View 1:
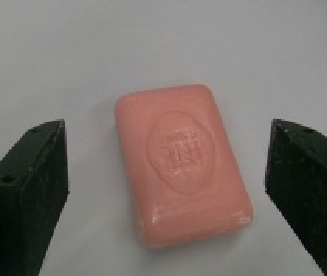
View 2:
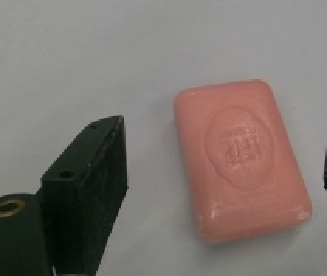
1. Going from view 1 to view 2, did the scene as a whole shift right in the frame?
yes
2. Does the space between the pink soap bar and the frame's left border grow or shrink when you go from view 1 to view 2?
grow
